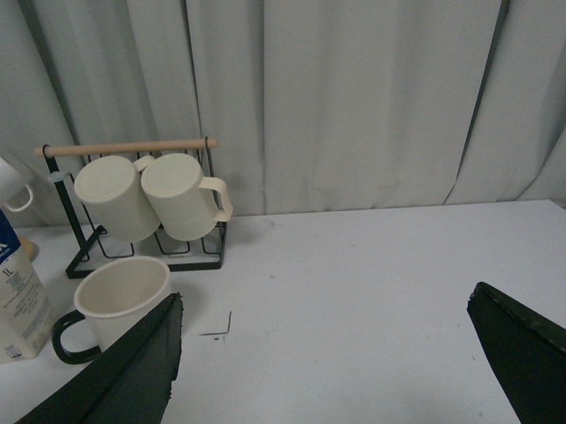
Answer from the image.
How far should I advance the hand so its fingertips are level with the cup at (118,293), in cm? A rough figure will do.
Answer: 23 centimetres.
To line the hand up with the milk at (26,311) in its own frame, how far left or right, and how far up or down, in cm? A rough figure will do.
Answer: Left 29 centimetres, down 21 centimetres.
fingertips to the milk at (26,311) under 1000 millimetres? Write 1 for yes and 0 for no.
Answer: 1
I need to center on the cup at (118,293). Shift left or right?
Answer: Left.
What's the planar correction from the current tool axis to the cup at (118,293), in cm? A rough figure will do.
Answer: Left 20 centimetres, down 21 centimetres.
